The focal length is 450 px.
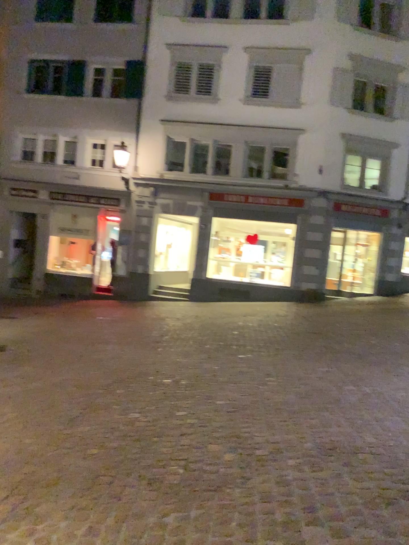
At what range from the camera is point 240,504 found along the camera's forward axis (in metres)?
2.32

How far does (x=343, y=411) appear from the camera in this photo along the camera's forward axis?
3.80 metres

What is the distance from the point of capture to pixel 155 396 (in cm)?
430

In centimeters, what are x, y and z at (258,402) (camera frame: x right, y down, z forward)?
(49, 123, 409)

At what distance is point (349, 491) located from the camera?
96.3 inches

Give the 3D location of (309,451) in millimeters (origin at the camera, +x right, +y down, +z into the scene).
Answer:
(695, 1223, 2988)

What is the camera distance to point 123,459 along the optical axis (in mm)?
2914

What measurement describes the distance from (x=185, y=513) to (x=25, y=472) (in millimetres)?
1114

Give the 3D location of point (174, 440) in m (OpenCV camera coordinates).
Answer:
(-0.21, 1.24, 3.22)

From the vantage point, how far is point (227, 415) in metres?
3.76

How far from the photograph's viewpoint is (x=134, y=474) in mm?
2703

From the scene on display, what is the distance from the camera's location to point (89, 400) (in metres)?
4.18

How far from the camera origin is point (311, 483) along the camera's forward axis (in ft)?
8.35

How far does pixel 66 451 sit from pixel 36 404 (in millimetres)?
1153
